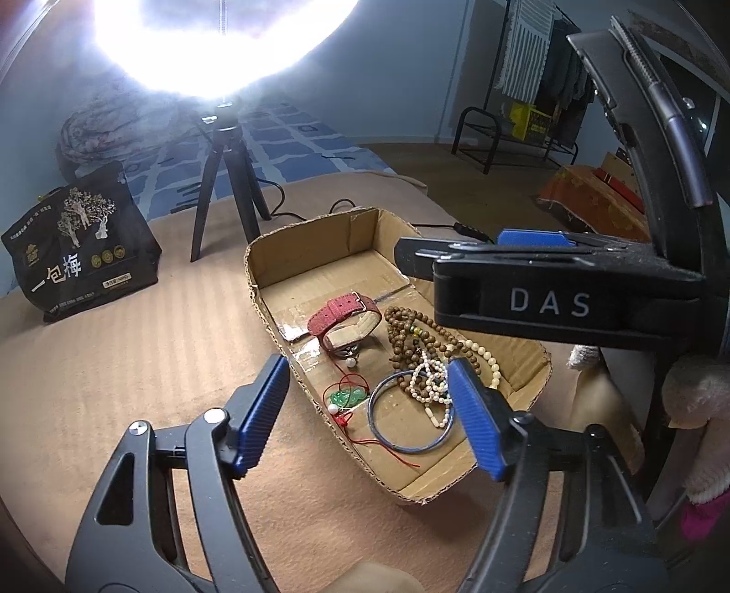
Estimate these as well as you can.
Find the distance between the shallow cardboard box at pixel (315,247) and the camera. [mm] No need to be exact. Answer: It's about 309 millimetres away.
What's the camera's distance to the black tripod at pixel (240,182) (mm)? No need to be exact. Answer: Somewhere near 259 millimetres.
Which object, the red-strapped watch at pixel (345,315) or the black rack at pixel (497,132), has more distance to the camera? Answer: The black rack, by depth.
